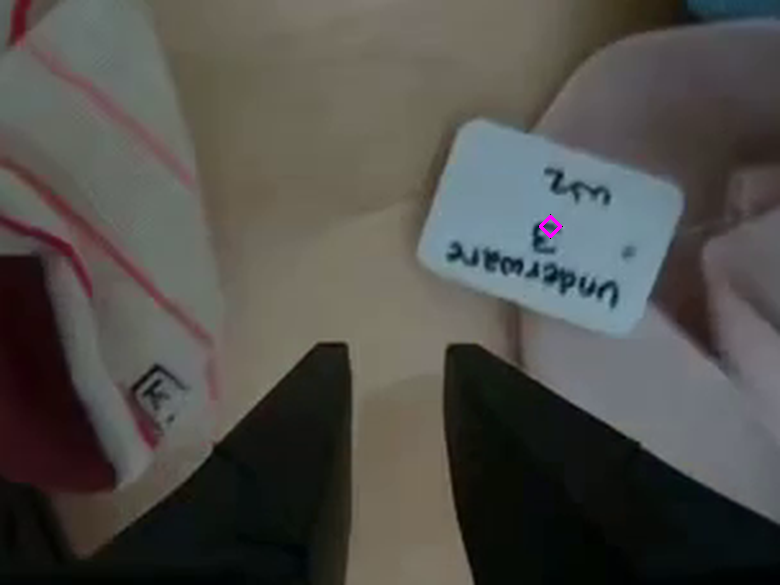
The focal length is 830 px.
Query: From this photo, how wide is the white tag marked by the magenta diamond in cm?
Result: The white tag marked by the magenta diamond: about 5.0cm.
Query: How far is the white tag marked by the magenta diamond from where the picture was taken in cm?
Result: 17.7cm from the camera.
